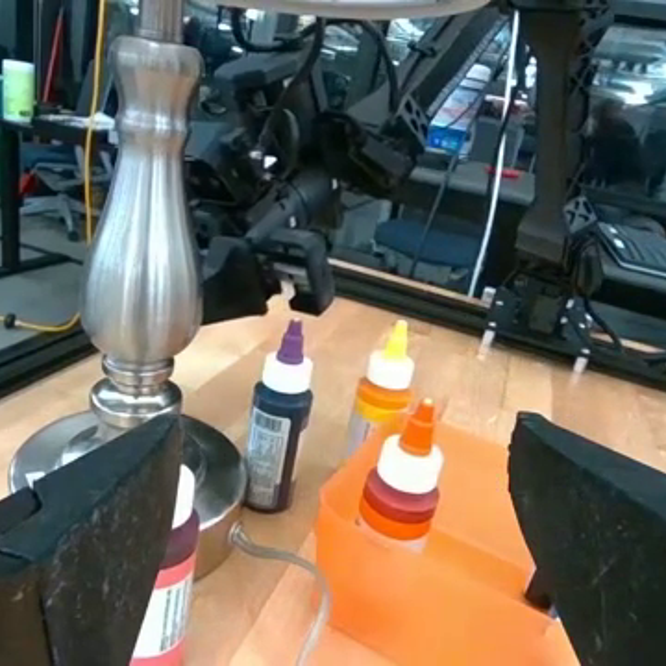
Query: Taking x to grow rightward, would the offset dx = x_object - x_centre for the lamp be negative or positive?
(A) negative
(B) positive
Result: (A)
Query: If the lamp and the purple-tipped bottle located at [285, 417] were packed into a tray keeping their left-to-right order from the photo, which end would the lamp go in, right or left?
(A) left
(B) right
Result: (A)
